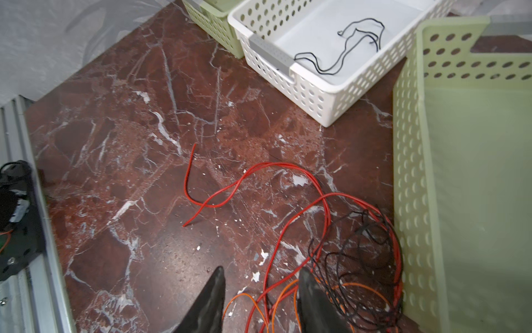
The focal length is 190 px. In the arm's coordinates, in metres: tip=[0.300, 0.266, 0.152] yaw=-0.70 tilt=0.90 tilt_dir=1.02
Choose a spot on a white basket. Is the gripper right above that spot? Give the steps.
White basket: at (317, 97)
Spot straight below the gripper: (280, 264)
Error right in the picture: about 0.061 m
Error up in the picture: about 0.176 m
Picture right, in the arm's axes = (cos(yaw), sin(yaw)) = (cos(-0.70), sin(-0.70)) = (0.765, -0.644)
Picture up, in the arm's axes = (-sin(yaw), cos(yaw)) = (0.644, 0.765)
Move = error right * picture right + error up * picture up = 0.061 * (0.765, -0.644) + 0.176 * (0.644, 0.765) = (0.160, 0.095) m
Target = tip + move = (0.300, 0.266) + (0.160, 0.095) = (0.460, 0.361) m
Length of the move = sqrt(0.160^2 + 0.095^2) = 0.186 m
Lined up (within 0.02 m)? 0.186 >= 0.02, so no
